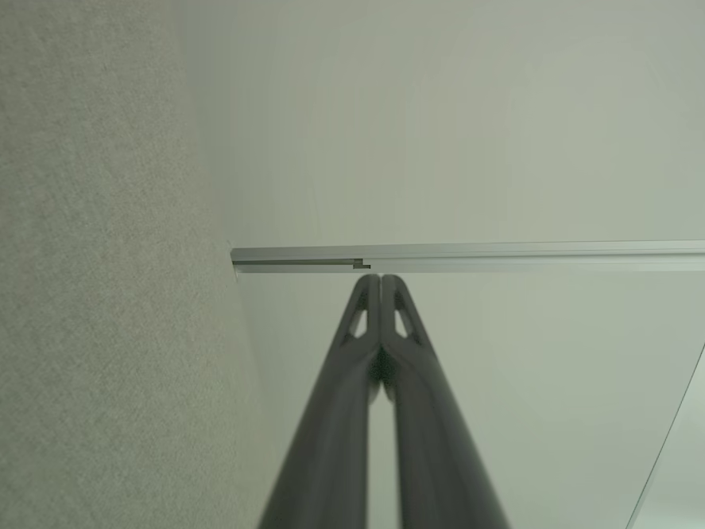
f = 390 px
Pixel (83, 107): less than 11 inches from camera? Return JSON.
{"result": true}

I need to know: is pixel (467, 109) nearer the camera than pixel (115, 141) is? Return JSON.
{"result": false}

Range to pixel (568, 493) (inches)? Return JSON.
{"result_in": 41.9}

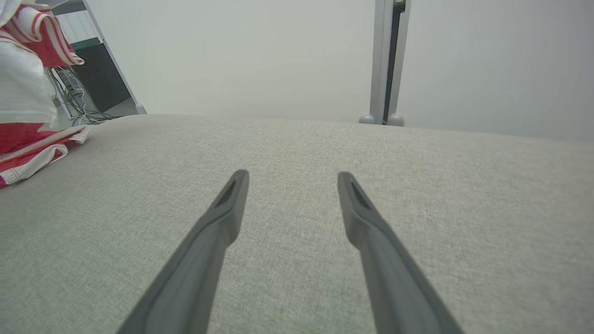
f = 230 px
Pixel (331, 306): less than 10 inches from camera? Return JSON.
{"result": true}

I need to know: is pixel (288, 27) nearer the camera than pixel (294, 115) is? Return JSON.
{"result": true}

Range to pixel (84, 317) (inches)? Return JSON.
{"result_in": 5.6}

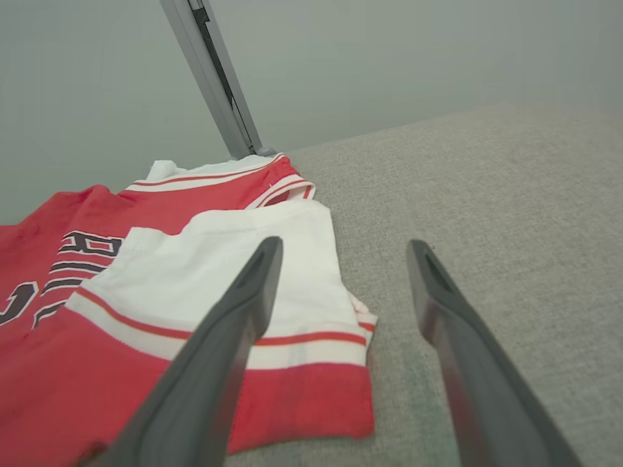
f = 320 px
Pixel (586, 421): less than 9 inches from camera? Return JSON.
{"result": true}

I need to know: is pixel (340, 117) nearer the camera than pixel (430, 122) is? Return JSON.
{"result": false}

Range to pixel (183, 268) (inches)? Return JSON.
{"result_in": 7.5}

